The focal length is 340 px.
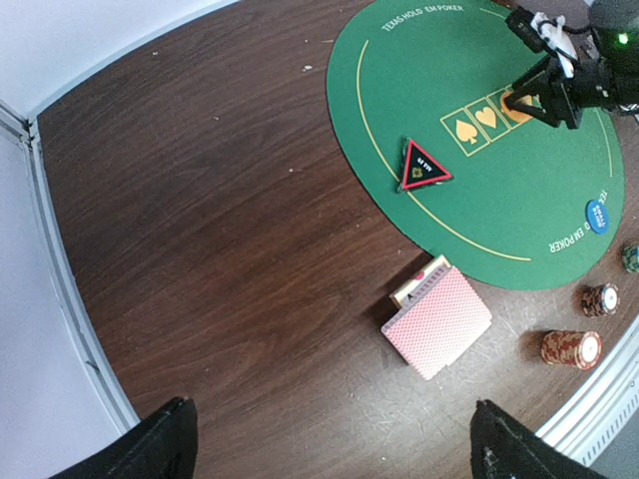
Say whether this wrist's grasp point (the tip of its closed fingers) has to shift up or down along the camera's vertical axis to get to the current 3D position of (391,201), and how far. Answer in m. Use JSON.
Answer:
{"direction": "up", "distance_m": 0.104}

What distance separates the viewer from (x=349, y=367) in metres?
0.315

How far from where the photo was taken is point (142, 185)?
33.0 cm

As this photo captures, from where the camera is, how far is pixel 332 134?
1.166ft

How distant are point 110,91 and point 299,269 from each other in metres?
0.349

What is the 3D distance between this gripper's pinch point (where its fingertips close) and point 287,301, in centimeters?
23.2

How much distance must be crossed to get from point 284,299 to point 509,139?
1.111ft

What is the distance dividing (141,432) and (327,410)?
10.52 inches

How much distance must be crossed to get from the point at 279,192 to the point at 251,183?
3.1 cm

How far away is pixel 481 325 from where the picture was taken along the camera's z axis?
0.296m

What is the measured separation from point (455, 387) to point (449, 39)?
0.456 m

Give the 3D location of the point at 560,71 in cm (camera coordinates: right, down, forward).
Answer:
(26.1, -20.0, 27.8)

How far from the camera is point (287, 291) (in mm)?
323

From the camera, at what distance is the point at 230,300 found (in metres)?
0.318

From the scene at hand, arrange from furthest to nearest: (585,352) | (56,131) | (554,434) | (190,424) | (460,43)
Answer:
(460,43) → (56,131) → (554,434) → (585,352) → (190,424)

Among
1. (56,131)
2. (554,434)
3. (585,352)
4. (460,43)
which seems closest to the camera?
(585,352)

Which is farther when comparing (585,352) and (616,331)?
(616,331)

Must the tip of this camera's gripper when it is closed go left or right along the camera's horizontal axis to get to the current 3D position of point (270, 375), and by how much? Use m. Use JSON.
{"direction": "left", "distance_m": 0.057}

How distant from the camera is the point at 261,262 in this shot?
0.326 metres

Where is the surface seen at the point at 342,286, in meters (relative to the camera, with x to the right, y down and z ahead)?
(0.015, 0.037, 0.328)

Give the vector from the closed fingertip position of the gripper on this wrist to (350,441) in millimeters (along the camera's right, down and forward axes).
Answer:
(22, 141, 208)

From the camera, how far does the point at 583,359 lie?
0.888 ft

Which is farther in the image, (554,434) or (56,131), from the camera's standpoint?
(56,131)

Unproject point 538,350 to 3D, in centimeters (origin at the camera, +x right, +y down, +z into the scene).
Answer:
(24.8, 11.9, 33.0)

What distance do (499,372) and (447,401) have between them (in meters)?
0.069

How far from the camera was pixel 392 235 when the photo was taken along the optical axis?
340 millimetres

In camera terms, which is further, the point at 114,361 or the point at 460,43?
the point at 460,43
